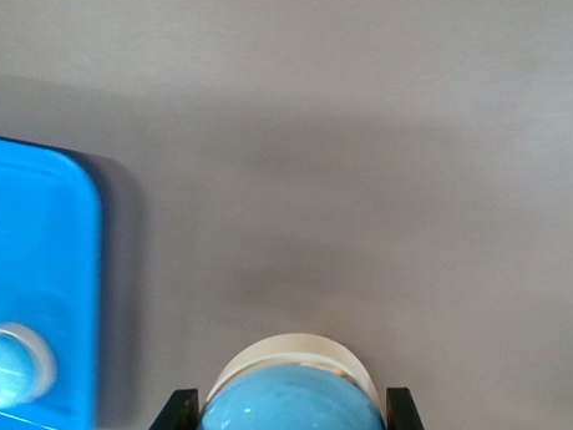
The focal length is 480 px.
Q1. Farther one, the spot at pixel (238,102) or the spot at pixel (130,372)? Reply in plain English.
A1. That would be the spot at pixel (130,372).

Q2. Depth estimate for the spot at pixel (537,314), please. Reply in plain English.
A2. Looks like 281 millimetres.

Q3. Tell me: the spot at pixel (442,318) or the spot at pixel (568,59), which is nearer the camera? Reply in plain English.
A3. The closer one is the spot at pixel (568,59).

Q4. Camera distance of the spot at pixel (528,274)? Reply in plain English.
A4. Roughly 278 millimetres.

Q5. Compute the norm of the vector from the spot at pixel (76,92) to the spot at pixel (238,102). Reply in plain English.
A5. 120 millimetres or so.

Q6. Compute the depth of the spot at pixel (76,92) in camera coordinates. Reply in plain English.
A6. The camera is 346 millimetres from the spot at pixel (76,92).

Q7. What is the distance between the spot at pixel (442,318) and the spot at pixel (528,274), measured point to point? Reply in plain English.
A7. ~59 millimetres

